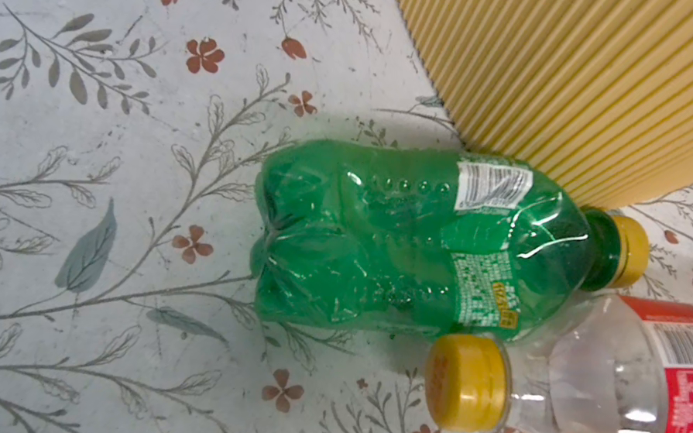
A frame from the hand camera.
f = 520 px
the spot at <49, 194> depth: 20 centimeters
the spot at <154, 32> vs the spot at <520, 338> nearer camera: the spot at <520, 338>
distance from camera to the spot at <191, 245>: 20 centimeters
